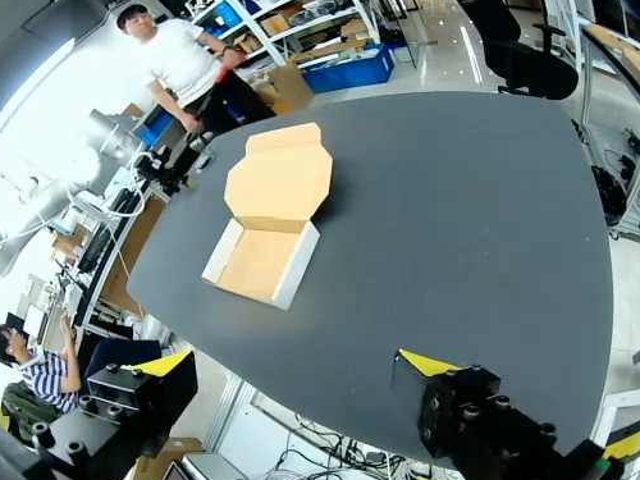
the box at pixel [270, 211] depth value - 47.6 cm
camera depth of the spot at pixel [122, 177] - 214.5 cm
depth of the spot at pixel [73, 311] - 98.7 cm
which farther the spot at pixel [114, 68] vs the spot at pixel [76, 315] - the spot at pixel [114, 68]
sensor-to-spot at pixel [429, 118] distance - 49.3 cm
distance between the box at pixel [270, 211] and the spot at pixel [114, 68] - 387.9 cm
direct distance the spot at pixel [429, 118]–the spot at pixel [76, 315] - 173.0 cm
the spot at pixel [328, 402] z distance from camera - 29.9 cm
